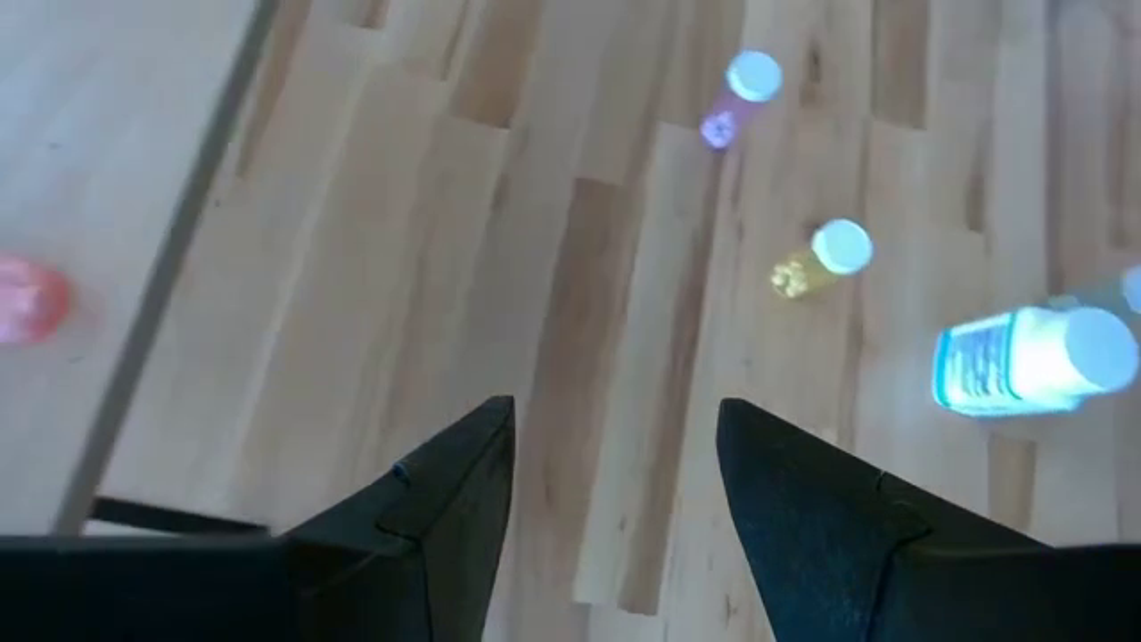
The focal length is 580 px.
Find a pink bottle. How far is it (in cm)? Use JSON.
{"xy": [755, 77], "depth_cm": 30.2}
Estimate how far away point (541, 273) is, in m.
0.328
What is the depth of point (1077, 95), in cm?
40.2
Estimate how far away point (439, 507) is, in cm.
6.5
